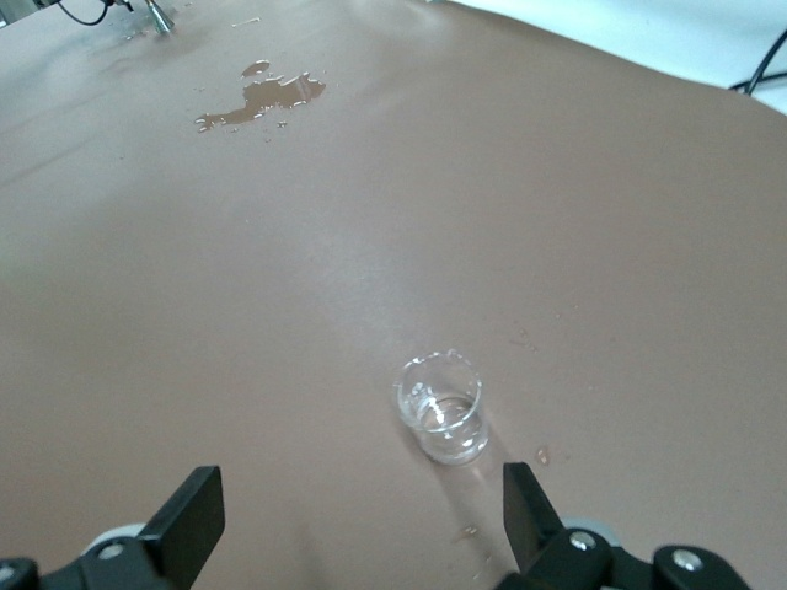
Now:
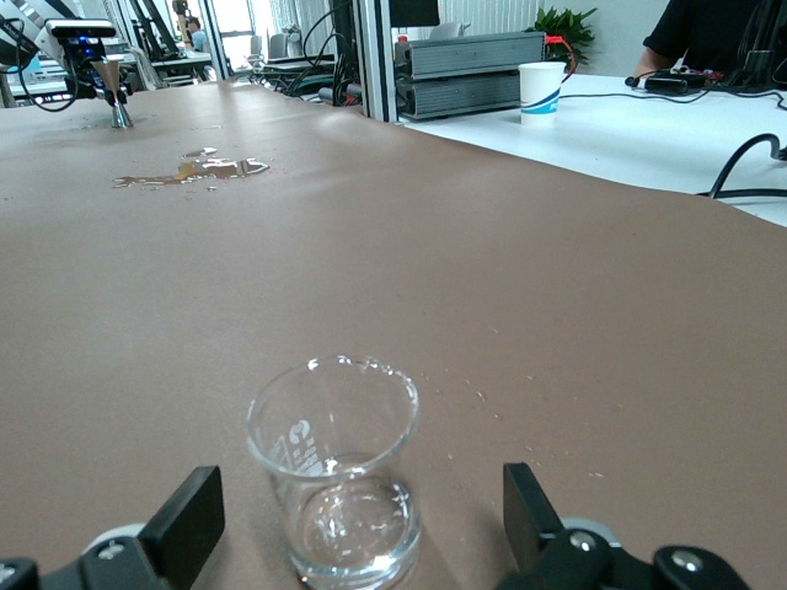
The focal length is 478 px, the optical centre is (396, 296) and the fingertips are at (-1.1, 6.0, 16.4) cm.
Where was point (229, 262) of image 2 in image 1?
[325, 218]
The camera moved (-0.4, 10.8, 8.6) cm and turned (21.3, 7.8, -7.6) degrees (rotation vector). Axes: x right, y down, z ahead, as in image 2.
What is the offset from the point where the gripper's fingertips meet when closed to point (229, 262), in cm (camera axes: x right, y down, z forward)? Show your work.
Match in image 1: (325, 218)
Lens distortion: small
With the camera's turn undone = (325, 218) rotated by (-21.3, -7.8, 7.6) degrees = (255, 384)
Shift in y = 384 - 262 = 122 px
Pixels from centre = 384 - 296 = 88 px
Depth = (focal length · move down - pixels from centre · move ahead) / shift = (478 · 10.8 - 88 · 8.6) / 122 = (5162.4 - 756.8) / 122 = 4405.6 / 122 = 36.1 cm
Right of the camera = (x - centre x) · depth / focal length = (229 - 396) · 36.1 / 478 = -12.6 cm
Down from the camera = (y - centre y) · depth / focal length = (262 - 296) · 36.1 / 478 = -2.6 cm
Offset = (right, down, depth) - fingertips = (-12.6, -2.6, 36.1) - (-1.1, 6.0, 16.4) = (-11.5, -8.6, 19.7) cm
If I closed now, would that point be between the fingertips? no
